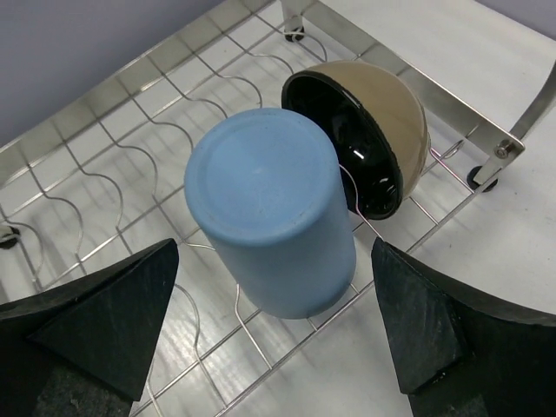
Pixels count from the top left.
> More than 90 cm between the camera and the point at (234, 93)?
no
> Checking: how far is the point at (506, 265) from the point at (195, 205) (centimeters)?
26.2
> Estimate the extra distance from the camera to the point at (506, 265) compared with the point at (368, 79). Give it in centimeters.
7.8
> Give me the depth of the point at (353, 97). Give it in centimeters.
18.3
